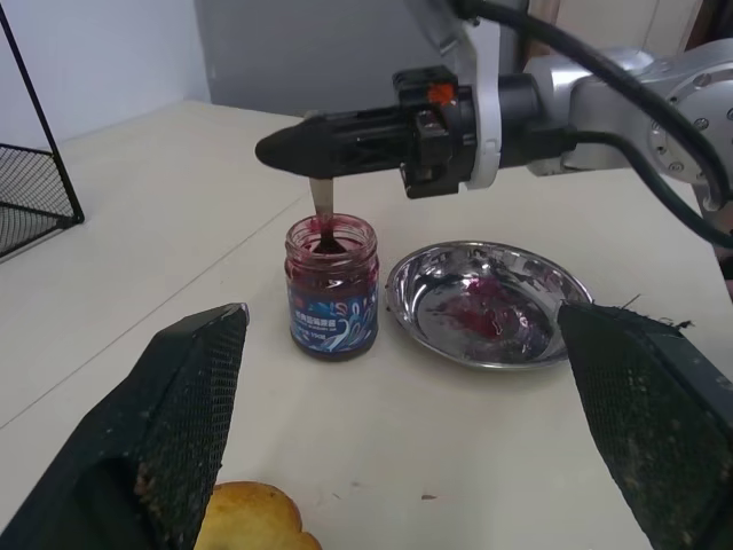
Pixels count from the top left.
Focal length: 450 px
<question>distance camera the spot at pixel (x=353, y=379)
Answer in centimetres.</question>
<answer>27.1 centimetres</answer>
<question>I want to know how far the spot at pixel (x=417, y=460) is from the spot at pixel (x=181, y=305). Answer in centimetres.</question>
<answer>20.0 centimetres</answer>
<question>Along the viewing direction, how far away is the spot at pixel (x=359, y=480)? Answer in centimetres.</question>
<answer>21.7 centimetres</answer>
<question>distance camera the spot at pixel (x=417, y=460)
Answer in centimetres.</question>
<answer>22.7 centimetres</answer>
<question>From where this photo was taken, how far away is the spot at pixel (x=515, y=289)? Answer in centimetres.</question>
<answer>33.7 centimetres</answer>
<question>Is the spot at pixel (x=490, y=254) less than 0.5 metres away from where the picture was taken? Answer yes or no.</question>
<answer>yes</answer>
